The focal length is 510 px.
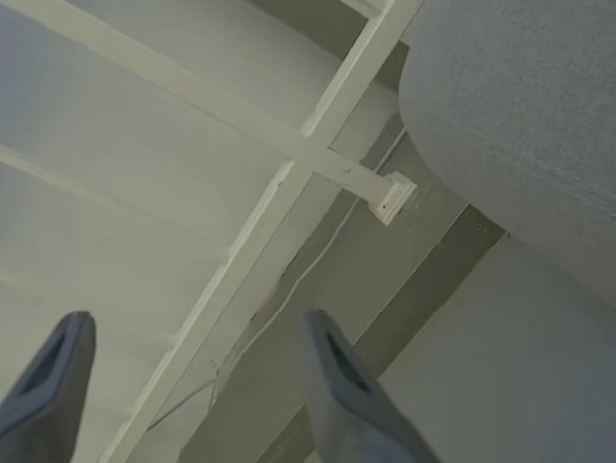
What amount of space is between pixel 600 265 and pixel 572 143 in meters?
0.060

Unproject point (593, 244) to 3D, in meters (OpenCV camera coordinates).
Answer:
(0.132, 0.007, 0.278)

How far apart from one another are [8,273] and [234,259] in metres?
0.361

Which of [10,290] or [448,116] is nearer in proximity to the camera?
[448,116]

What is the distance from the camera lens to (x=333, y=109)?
73.6cm

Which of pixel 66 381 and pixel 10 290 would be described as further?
pixel 10 290

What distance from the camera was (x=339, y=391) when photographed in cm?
8.9

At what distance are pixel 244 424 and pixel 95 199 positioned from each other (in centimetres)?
49.1

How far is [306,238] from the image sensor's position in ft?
3.483

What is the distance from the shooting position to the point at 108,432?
974 mm

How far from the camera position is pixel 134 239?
989mm

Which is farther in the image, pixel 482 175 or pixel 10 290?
pixel 10 290

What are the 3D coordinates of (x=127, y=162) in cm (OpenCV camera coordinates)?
(-33.4, -13.3, 92.4)

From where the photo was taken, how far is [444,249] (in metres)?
0.718

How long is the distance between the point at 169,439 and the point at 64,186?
26.42 inches

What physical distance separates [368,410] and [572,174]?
0.760ft

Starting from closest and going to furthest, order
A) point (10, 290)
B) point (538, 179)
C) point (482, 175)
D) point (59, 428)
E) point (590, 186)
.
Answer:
1. point (59, 428)
2. point (590, 186)
3. point (538, 179)
4. point (482, 175)
5. point (10, 290)

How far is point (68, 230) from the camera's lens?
0.944 m

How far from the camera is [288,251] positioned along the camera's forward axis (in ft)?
3.507

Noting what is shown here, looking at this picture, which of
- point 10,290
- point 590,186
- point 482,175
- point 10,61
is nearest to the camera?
point 590,186

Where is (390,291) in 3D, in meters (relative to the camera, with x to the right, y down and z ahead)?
(0.111, 0.085, 0.746)

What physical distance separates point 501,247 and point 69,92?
28.26 inches

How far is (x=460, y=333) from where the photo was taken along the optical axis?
28.06 inches
